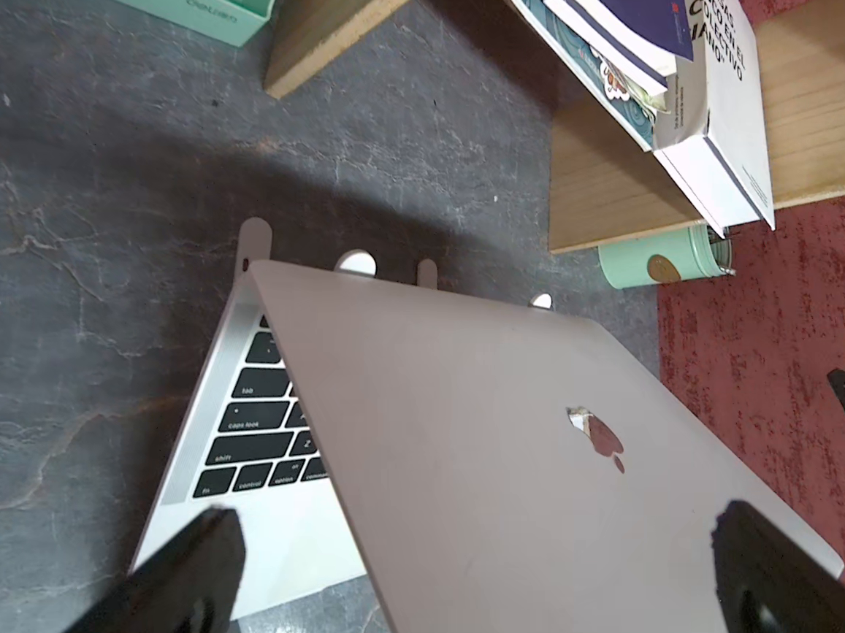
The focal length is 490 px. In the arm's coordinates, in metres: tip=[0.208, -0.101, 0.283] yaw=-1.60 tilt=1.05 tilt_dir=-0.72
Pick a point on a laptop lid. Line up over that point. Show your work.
Laptop lid: at (532, 531)
Spot straight below the gripper: (105, 438)
Gap right in the picture ≈ 0.088 m
Gap up in the picture ≈ -0.023 m
Picture right, in the arm's axes = (cos(yaw), sin(yaw)) = (cos(-1.60), sin(-1.60)) = (-0.029, -1.000)
Picture up, in the arm's axes = (-sin(yaw), cos(yaw)) = (1.000, -0.029)
Move = gap right * picture right + gap up * picture up = 0.088 * (-0.029, -1.000) + (-0.023) * (1.000, -0.029) = (-0.026, -0.087) m
Goal = tip + move = (0.208, -0.101) + (-0.026, -0.087) = (0.182, -0.188) m
Length of the move = sqrt((-0.026)^2 + (-0.087)^2) = 0.091 m
Lined up before the move (within 0.02 m)? 0.091 >= 0.02, so no
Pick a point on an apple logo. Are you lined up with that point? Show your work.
Apple logo: at (585, 421)
Spot straight below the gripper: (105, 438)
Gap right in the picture ≈ 0.179 m
Gap up in the picture ≈ 0.008 m
Picture right, in the arm's axes = (cos(yaw), sin(yaw)) = (cos(-1.60), sin(-1.60)) = (-0.029, -1.000)
Picture up, in the arm's axes = (-sin(yaw), cos(yaw)) = (1.000, -0.029)
Move = gap right * picture right + gap up * picture up = 0.179 * (-0.029, -1.000) + 0.008 * (1.000, -0.029) = (0.003, -0.179) m
Goal = tip + move = (0.208, -0.101) + (0.003, -0.179) = (0.211, -0.280) m
Length of the move = sqrt(0.003^2 + (-0.179)^2) = 0.179 m
Lined up (within 0.02 m)? 0.179 >= 0.02, so no
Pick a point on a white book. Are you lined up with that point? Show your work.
White book: at (711, 135)
Spot straight below the gripper: (105, 438)
Gap right in the picture ≈ 0.269 m
Gap up in the picture ≈ 0.188 m
Picture right, in the arm's axes = (cos(yaw), sin(yaw)) = (cos(-1.60), sin(-1.60)) = (-0.029, -1.000)
Picture up, in the arm's axes = (-sin(yaw), cos(yaw)) = (1.000, -0.029)
Move = gap right * picture right + gap up * picture up = 0.269 * (-0.029, -1.000) + 0.188 * (1.000, -0.029) = (0.180, -0.274) m
Goal = tip + move = (0.208, -0.101) + (0.180, -0.274) = (0.388, -0.375) m
Length of the move = sqrt(0.180^2 + (-0.274)^2) = 0.328 m
Lined up (within 0.02 m)? 0.328 >= 0.02, so no
